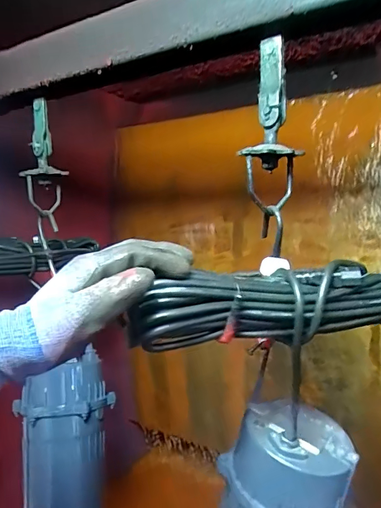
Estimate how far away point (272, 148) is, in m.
0.432
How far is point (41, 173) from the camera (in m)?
0.649
